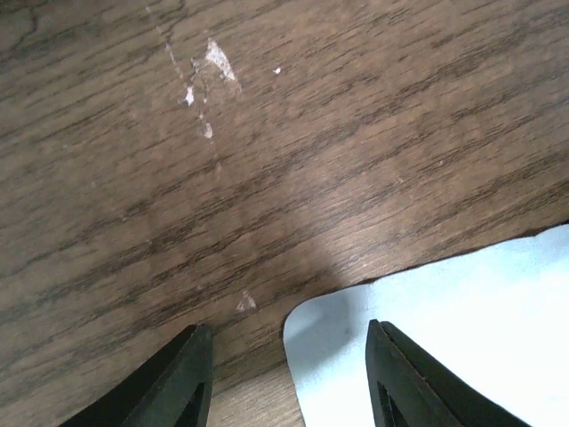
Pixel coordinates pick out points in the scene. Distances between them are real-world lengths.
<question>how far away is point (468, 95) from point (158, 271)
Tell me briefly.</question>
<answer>10 centimetres</answer>
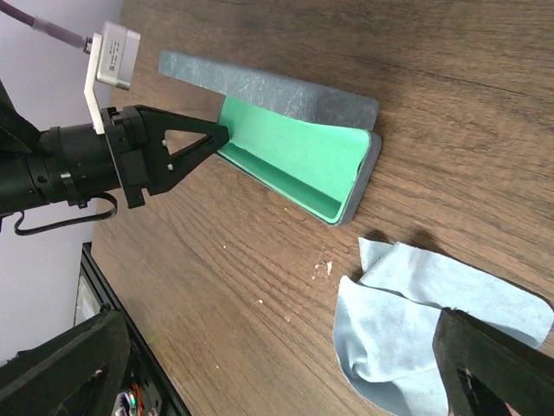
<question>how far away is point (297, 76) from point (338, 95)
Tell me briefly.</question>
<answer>12 centimetres</answer>
